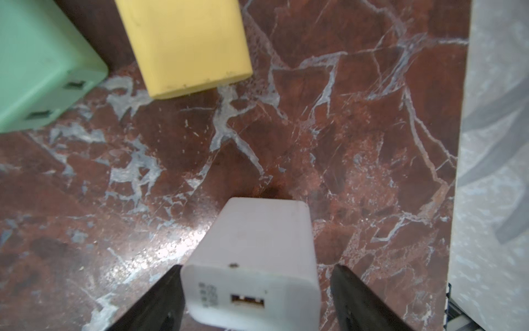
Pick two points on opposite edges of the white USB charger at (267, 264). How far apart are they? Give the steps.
Physical size ≈ 4.8 cm
Opposite edges: (184, 264), (316, 264)
Size in pixels = 316 − 184 = 132 px
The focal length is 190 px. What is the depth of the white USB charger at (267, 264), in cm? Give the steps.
Distance from the camera = focal length × physical size ÷ size in pixels = 190 × 4.8 ÷ 132 = 6.9 cm
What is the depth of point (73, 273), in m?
0.107
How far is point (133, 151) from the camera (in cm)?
9.7
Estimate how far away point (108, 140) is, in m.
0.093
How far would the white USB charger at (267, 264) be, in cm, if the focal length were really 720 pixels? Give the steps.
Distance from the camera = focal length × physical size ÷ size in pixels = 720 × 4.8 ÷ 132 = 26.2 cm
